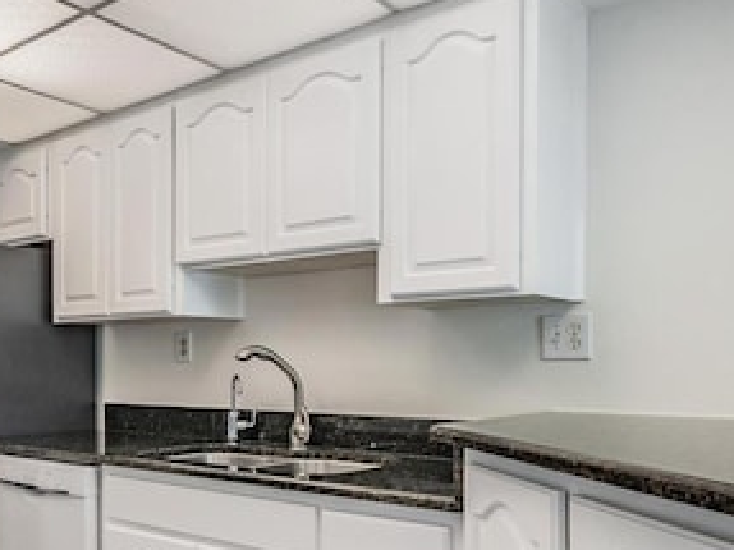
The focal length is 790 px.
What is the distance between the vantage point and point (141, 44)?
7.65 feet

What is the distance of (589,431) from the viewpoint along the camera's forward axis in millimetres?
1651

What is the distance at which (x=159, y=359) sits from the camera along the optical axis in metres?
3.01

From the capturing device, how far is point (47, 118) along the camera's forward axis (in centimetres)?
290

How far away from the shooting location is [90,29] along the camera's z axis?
221cm

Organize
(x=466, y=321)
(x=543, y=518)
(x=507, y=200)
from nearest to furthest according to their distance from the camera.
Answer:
(x=543, y=518)
(x=507, y=200)
(x=466, y=321)

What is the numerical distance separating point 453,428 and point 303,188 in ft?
3.05

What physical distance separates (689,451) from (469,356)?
1031 mm

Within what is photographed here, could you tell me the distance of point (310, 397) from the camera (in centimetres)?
260

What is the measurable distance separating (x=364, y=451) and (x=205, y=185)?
98 cm

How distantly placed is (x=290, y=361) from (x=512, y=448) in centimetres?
138

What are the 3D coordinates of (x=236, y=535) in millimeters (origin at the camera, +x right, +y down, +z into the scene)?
(-331, 664, 1916)

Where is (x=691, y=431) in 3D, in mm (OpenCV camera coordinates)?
(638, 326, 1724)

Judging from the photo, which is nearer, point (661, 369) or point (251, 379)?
point (661, 369)

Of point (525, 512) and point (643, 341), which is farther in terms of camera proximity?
point (643, 341)

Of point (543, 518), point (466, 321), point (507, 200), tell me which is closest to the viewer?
point (543, 518)

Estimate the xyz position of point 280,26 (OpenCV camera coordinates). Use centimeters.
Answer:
(-26, -68, 228)

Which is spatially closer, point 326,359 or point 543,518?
point 543,518

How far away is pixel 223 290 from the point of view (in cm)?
273

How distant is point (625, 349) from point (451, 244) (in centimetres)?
53

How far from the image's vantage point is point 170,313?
261 cm

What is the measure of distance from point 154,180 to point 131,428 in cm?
103

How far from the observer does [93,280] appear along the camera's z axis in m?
2.81
